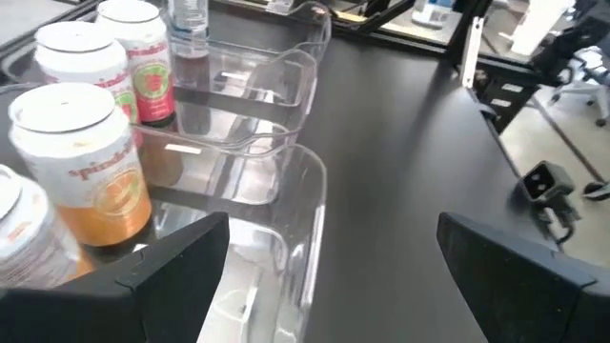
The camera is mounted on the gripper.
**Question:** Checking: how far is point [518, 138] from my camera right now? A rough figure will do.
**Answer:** 2246 mm

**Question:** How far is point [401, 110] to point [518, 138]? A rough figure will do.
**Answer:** 2216 mm

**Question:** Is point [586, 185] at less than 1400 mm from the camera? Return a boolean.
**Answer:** False

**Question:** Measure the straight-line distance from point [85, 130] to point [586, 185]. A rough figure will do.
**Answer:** 2598 mm

